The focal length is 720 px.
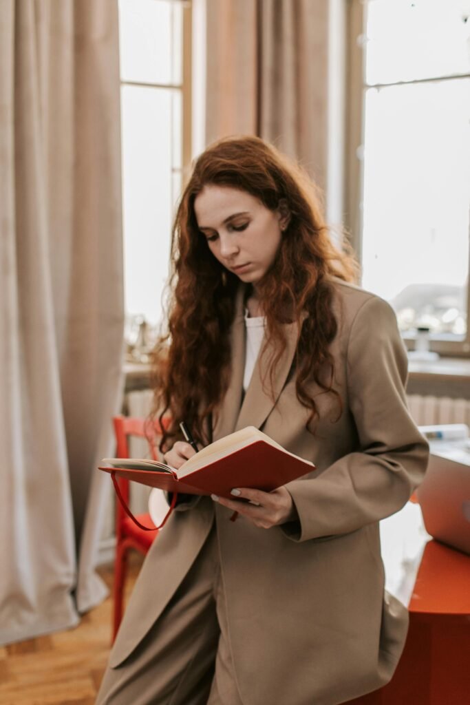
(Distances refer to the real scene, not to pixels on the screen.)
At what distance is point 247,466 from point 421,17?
114 inches

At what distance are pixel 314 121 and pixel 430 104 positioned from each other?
1.86 ft

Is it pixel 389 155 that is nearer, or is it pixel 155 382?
pixel 155 382

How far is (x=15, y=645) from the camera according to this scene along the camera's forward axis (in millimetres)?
2451

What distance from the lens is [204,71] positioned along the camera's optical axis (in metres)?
3.04

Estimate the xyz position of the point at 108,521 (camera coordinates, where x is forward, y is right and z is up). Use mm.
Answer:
(3010, -527, -704)

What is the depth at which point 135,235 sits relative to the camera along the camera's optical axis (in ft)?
10.5

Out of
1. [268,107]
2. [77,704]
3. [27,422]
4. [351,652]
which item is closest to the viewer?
[351,652]

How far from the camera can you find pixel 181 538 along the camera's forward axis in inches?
55.4

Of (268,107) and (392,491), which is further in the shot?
(268,107)

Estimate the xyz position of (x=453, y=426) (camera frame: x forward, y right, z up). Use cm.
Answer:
(183, 55, -19)

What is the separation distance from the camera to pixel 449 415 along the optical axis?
2.92m

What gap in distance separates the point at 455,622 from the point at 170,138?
253 centimetres

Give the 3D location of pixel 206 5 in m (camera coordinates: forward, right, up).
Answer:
(2.97, -0.12, 1.43)

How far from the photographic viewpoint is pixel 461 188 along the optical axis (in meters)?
3.23

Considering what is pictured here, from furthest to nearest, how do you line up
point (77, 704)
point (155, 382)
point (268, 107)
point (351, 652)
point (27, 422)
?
point (268, 107)
point (27, 422)
point (77, 704)
point (155, 382)
point (351, 652)

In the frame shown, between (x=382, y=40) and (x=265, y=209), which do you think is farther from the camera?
(x=382, y=40)

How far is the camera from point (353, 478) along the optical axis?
4.17ft

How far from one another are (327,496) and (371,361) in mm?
250

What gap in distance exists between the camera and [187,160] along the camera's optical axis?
327 cm

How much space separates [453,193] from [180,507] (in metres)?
2.35

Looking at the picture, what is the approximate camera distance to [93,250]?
8.89 feet

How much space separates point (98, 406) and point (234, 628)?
1.62 metres
